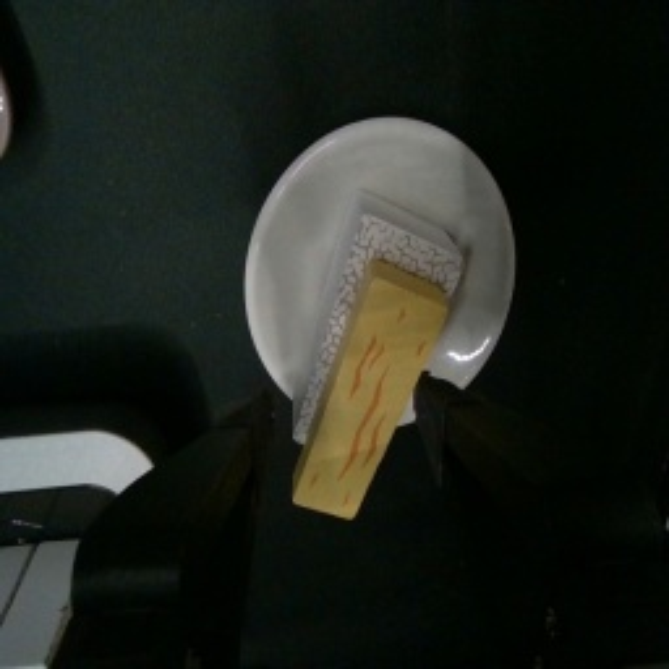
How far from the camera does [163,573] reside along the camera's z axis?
6.9 centimetres

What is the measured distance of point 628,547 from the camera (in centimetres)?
7.2

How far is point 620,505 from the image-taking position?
0.07 metres

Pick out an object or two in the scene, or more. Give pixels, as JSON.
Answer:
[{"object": "egg sushi", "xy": [382, 367]}, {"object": "small white plate", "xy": [312, 199]}]

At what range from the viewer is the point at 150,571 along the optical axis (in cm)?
6.9
